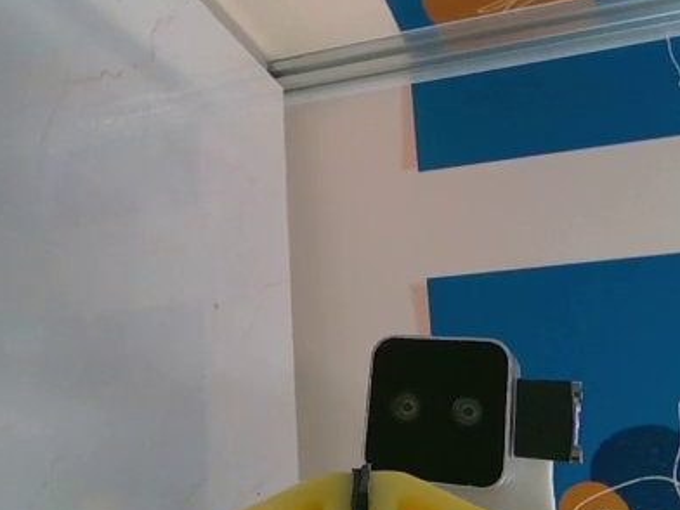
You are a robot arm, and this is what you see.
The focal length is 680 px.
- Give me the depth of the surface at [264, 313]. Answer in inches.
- ~23.6 in
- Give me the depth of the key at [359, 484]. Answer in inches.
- ~3.4 in
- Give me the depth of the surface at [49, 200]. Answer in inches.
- ~13.8 in
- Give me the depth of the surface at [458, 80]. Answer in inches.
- ~28.0 in
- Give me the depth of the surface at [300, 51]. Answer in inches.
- ~28.5 in
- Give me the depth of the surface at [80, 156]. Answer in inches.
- ~15.0 in
